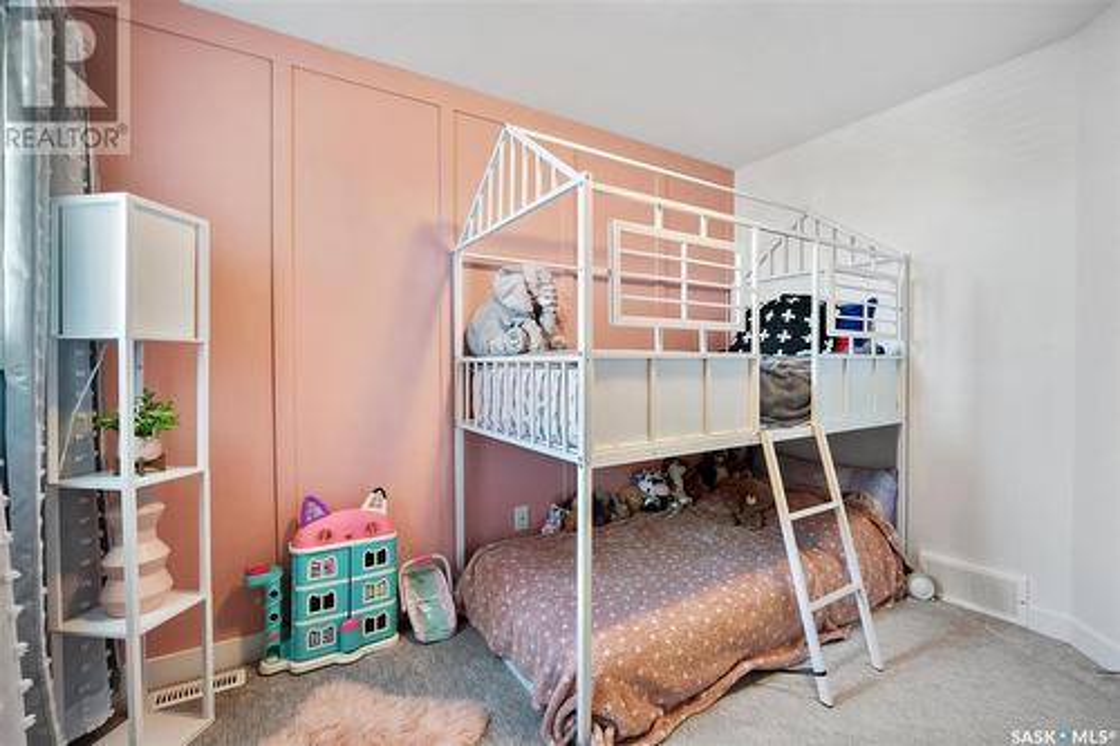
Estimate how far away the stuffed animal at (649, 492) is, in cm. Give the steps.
Edge pixels: (651, 468), (651, 511)
Physical span ≈ 27.4 cm
Apparent span = 511 − 468 = 43 px
Focal length ≈ 480 px
Distance from the camera = focal length × physical span / apparent span = 480 × 27.4 / 43 = 305.9 cm
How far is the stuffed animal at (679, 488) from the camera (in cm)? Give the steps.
Edge pixels: (676, 458), (680, 510)
Physical span ≈ 34.1 cm
Apparent span = √((680 − 676)² + (510 − 458)²) = 52 px
Distance from the camera = focal length × physical span / apparent span = 480 × 34.1 / 52 = 314.8 cm
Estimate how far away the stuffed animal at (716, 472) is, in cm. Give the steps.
Edge pixels: (714, 451), (714, 489)
Physical span ≈ 25.5 cm
Apparent span = 489 − 451 = 38 px
Distance from the camera = focal length × physical span / apparent span = 480 × 25.5 / 38 = 322.1 cm
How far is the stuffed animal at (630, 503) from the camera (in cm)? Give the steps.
Edge pixels: (627, 484), (627, 517)
Physical span ≈ 20.6 cm
Apparent span = 517 − 484 = 33 px
Distance from the camera = focal length × physical span / apparent span = 480 × 20.6 / 33 = 299.6 cm
